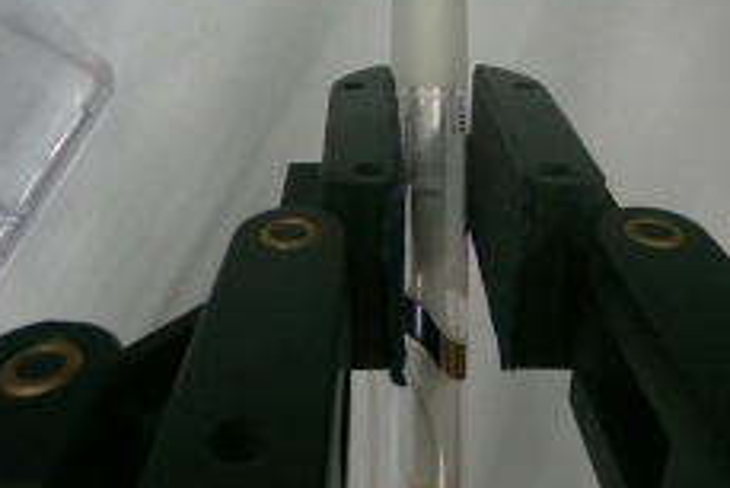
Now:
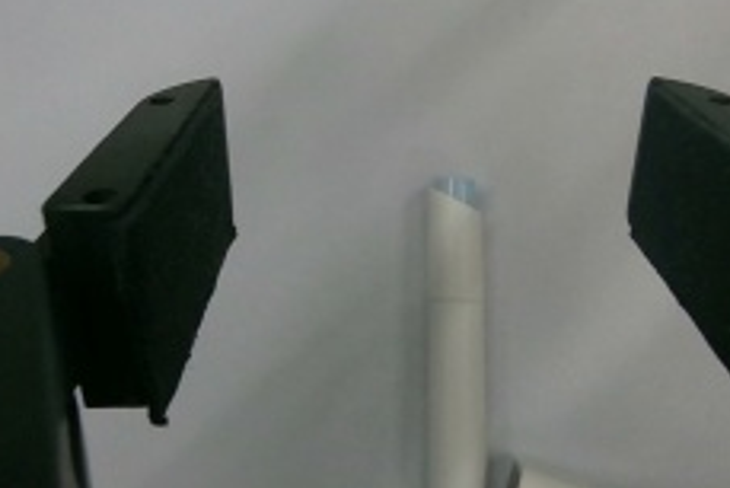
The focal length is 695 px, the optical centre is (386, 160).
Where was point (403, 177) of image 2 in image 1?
out of view
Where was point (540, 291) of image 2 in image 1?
out of view
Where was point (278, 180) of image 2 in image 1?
out of view
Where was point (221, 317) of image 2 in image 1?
out of view
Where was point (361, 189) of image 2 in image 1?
out of view
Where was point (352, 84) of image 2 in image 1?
out of view
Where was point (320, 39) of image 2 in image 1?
out of view
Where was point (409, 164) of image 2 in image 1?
out of view
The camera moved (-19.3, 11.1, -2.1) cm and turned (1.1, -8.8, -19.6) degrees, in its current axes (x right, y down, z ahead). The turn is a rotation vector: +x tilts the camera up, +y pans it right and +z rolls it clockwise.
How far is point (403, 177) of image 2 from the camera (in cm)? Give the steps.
Match in image 1: out of view, so can't triangulate
Depth: about 17.3 cm
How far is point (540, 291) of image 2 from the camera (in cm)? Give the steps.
Match in image 1: out of view, so can't triangulate
Depth: about 16.4 cm
